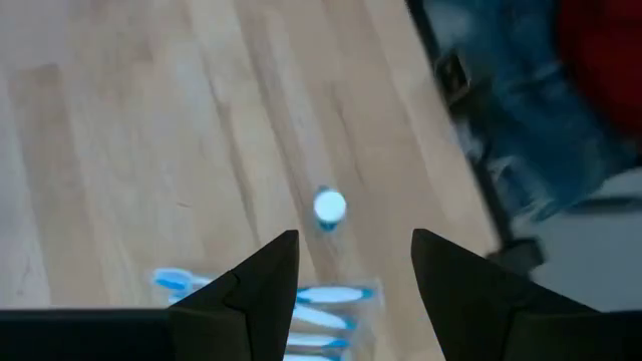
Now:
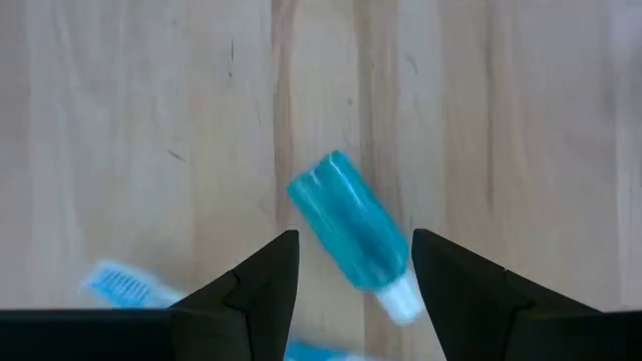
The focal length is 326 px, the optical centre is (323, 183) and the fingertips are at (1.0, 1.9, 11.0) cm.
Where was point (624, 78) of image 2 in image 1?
[410, 102]
